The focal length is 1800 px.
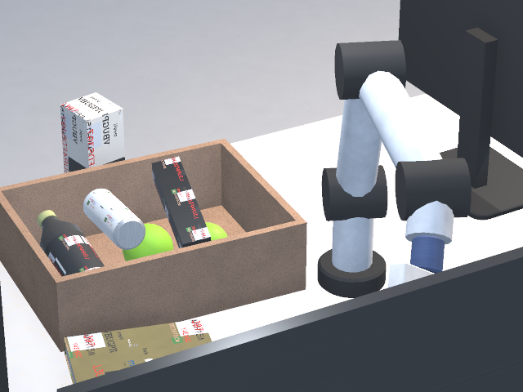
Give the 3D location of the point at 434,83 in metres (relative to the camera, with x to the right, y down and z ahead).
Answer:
(0.299, -0.194, 3.107)

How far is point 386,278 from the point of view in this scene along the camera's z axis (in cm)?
280.3

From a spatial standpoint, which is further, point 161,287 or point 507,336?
point 161,287

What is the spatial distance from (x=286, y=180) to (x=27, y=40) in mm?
2865

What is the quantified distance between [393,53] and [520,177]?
65.1 centimetres

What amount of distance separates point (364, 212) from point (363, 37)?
3171mm

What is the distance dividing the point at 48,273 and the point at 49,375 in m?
0.146

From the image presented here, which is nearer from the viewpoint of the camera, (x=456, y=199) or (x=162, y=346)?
(x=456, y=199)

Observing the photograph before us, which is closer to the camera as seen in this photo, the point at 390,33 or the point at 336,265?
the point at 336,265

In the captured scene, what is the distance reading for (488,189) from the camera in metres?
3.028

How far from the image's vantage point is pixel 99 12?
5.980 m

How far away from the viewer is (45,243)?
274.1 cm

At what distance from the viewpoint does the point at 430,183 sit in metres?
2.379

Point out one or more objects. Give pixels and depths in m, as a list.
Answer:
- can (113,219): 2.729 m

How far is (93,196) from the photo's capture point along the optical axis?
2.804m

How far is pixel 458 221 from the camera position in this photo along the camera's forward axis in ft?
9.695

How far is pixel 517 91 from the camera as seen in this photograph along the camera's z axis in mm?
2900

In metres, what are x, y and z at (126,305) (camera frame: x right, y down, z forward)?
(-0.198, 0.161, 2.637)
